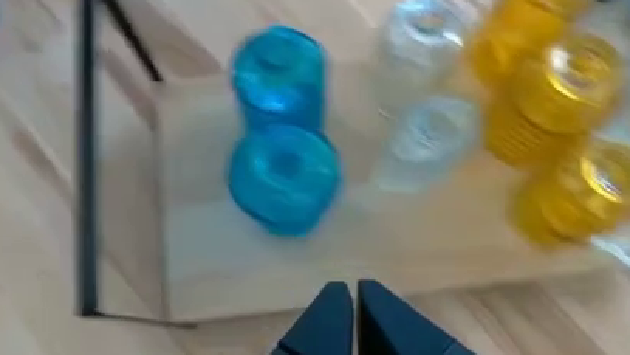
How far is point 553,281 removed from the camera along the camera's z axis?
416mm

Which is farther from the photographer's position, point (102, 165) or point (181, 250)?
point (102, 165)

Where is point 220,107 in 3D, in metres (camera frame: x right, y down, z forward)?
(-0.078, -0.056, 0.416)

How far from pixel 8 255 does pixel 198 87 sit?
0.715ft

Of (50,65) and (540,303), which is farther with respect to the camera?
(50,65)

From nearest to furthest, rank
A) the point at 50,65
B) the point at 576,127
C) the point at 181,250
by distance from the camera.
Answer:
the point at 576,127, the point at 181,250, the point at 50,65

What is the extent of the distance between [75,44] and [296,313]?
0.331m

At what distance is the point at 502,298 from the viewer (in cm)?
41.1

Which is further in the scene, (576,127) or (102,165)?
(102,165)

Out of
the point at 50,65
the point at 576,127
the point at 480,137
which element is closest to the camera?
the point at 576,127

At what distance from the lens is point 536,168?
1.207ft

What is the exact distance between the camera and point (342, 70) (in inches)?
16.79

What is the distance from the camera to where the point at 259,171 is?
0.298m

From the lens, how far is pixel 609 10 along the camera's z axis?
357 millimetres

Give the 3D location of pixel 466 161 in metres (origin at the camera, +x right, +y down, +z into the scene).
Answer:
(0.119, -0.012, 0.401)

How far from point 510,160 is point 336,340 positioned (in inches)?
13.88

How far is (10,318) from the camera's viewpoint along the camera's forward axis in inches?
15.86

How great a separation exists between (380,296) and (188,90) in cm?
36.0

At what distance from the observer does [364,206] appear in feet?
1.277

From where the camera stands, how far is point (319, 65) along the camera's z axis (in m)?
0.328

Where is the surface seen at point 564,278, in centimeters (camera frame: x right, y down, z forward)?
(20.7, 8.4, 41.7)

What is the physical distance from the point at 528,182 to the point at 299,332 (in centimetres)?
33.4

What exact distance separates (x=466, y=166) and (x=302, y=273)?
154 mm
